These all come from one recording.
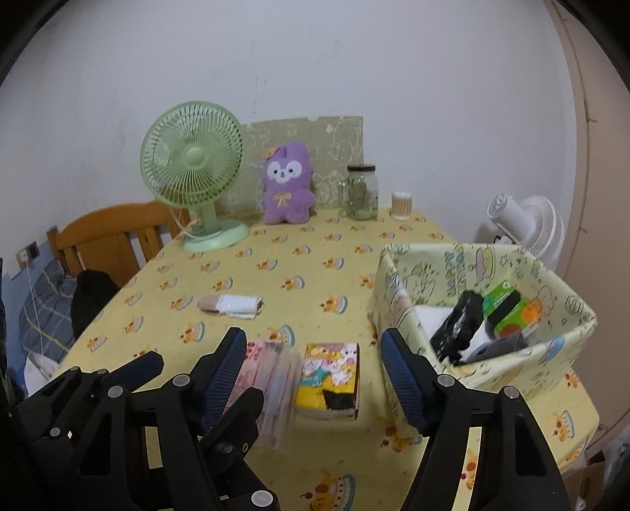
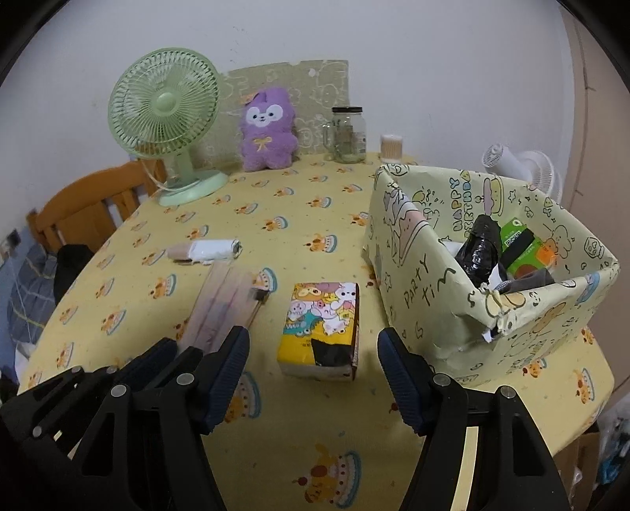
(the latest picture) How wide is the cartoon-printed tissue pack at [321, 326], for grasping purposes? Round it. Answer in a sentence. In reality, the cartoon-printed tissue pack at [321, 326] is 5 cm wide.
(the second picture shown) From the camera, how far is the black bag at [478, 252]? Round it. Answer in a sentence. The estimated depth of the black bag at [478, 252] from the camera is 13 cm.
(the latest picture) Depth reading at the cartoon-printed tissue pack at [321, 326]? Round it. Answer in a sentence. The depth of the cartoon-printed tissue pack at [321, 326] is 16 cm.
